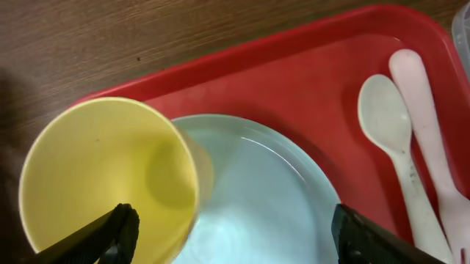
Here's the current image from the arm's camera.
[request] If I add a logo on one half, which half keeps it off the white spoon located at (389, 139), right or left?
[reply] Left
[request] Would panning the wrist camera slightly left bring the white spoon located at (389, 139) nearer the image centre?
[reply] No
